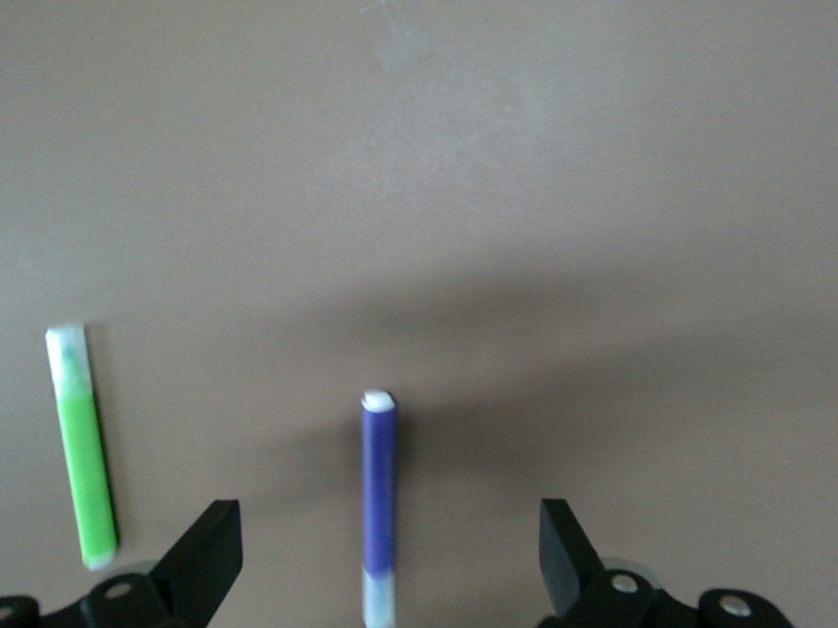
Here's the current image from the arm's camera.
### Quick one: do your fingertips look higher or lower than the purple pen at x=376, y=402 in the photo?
lower

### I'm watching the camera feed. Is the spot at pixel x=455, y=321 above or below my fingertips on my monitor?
above

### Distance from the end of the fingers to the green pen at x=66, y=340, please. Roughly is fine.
8 inches

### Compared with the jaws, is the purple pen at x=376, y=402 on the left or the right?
left

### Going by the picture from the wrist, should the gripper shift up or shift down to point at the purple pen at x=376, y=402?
up

